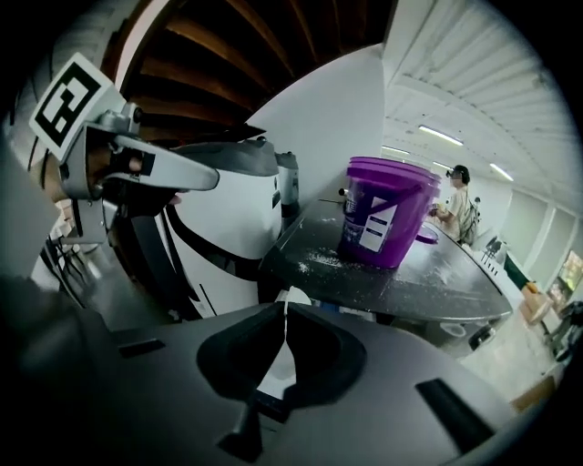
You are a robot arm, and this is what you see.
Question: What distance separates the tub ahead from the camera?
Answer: 17.1cm.

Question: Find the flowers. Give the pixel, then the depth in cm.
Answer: Not in frame.

